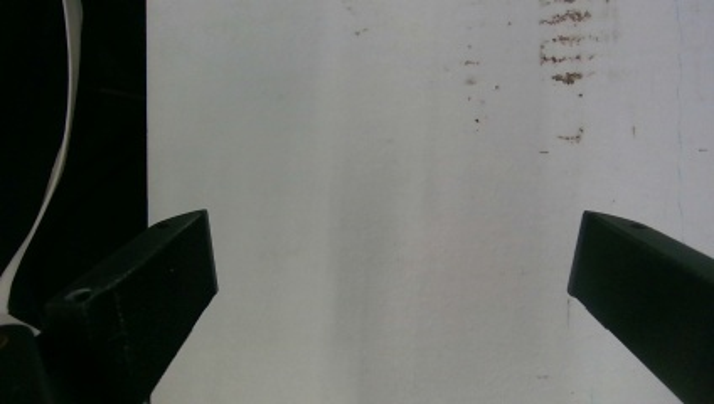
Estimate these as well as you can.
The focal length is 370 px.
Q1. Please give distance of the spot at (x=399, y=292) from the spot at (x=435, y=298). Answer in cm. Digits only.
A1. 2.0

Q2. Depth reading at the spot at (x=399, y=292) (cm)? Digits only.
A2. 20.6

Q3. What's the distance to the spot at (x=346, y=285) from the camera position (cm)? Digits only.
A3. 20.7

